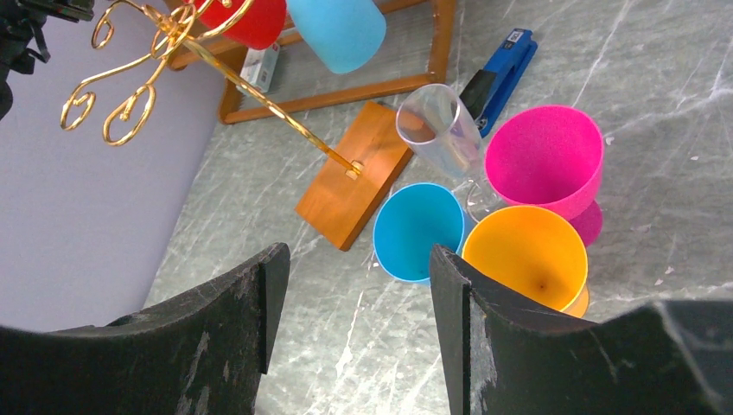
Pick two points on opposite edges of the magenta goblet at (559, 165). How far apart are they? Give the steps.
Real size: about 8.6 cm
Edges: (497, 131), (599, 187)
Apparent size = sqrt((599 - 497)^2 + (187 - 131)^2) = 116 px
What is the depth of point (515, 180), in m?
0.332
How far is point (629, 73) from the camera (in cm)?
42.3
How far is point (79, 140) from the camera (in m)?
0.649
